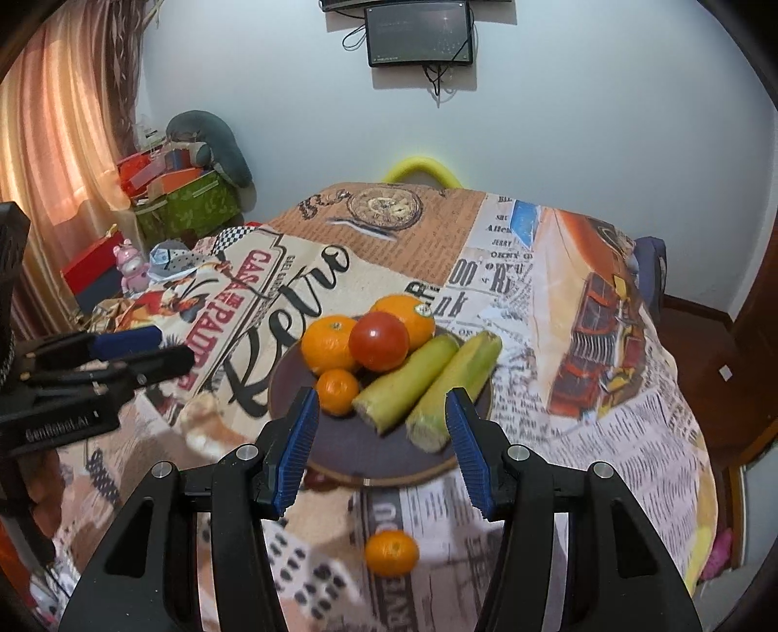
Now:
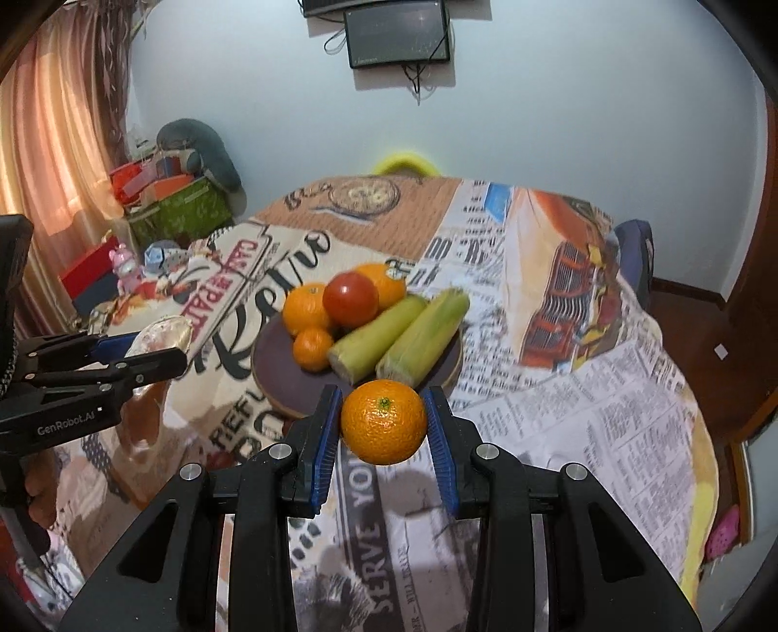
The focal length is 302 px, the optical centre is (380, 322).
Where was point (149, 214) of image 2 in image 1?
[156, 207]
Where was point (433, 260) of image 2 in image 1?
[459, 286]
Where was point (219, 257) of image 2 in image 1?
[228, 269]
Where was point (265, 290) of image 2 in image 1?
[280, 313]
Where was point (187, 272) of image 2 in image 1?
[194, 284]
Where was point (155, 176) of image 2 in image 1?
[163, 168]
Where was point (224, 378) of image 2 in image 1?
[238, 414]
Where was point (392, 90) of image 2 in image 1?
[411, 91]
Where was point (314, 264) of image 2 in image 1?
[332, 284]
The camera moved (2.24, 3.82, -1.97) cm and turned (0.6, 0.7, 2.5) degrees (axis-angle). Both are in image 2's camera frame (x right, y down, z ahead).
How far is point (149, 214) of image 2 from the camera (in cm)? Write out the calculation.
In image 1: (156, 207)
Lens distortion: too large to triangulate
Depth ≈ 107.1 cm
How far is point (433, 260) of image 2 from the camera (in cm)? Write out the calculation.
In image 1: (459, 286)
Lens distortion: small
Corrected for the turn = (459, 286) rotated by (-0.6, -0.7, -2.5) degrees = (453, 286)
Parallax in y = 286 - 260 = 26 px
Pixels from centre = 286 - 322 = -36 px
Depth = (focal length · move down - pixels from centre · move ahead) / parallax = (302 · 3.82 - (-36) · (-1.97)) / 26 = (1153.64 - 70.92) / 26 = 1082.72 / 26 = 41.6 cm
